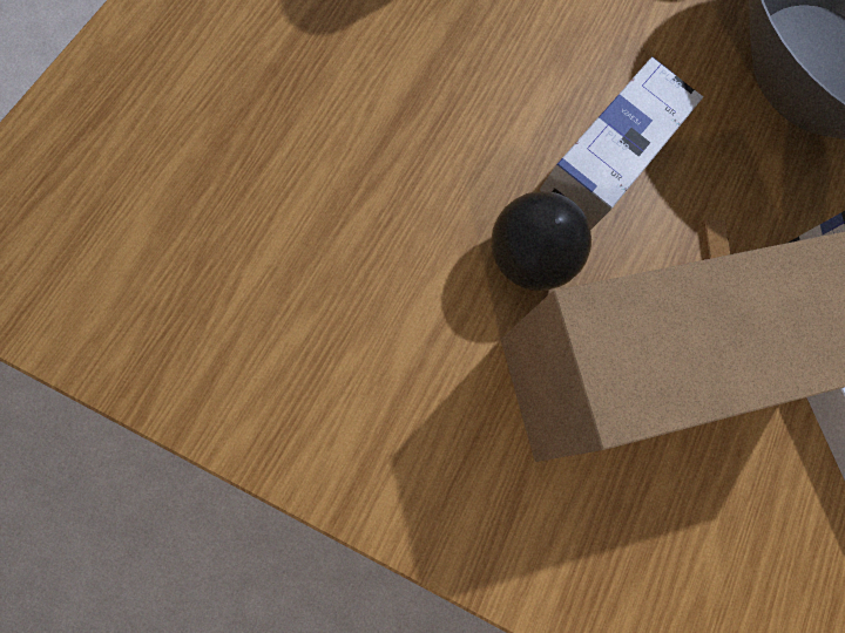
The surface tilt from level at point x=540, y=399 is 90°.
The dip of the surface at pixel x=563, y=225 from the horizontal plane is 9°.
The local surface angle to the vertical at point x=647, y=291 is 90°.
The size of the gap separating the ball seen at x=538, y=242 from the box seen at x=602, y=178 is 18mm.
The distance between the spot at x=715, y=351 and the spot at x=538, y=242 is 121mm.
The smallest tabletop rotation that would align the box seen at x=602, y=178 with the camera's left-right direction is 50°.
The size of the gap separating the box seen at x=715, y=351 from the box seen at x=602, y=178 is 66mm.
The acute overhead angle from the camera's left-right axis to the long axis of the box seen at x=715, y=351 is 14°.
